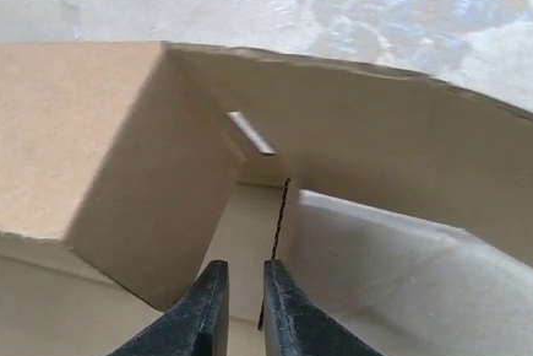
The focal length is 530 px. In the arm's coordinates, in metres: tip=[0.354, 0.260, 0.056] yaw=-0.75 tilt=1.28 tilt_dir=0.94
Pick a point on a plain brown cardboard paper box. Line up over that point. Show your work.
Plain brown cardboard paper box: pixel (390, 140)
Spot straight below the gripper: (292, 300)
Offset right in the image ~ 0.046 m
Offset up in the image ~ 0.017 m
Image right, in the arm's axes = (cos(yaw), sin(yaw)) = (cos(-0.75), sin(-0.75)) = (0.732, -0.682)
Image up, in the arm's axes = (-sin(yaw), cos(yaw)) = (0.682, 0.732)
Move = offset right * image right + offset up * image up = 0.046 * (0.732, -0.682) + 0.017 * (0.682, 0.732) = (0.045, -0.019) m
Goal = tip + move = (0.354, 0.260) + (0.045, -0.019) = (0.399, 0.241) m
Distance to move = sqrt(0.045**2 + (-0.019)**2) = 0.049 m
Lined up before the move (within 0.02 m)? 0.049 >= 0.02, so no
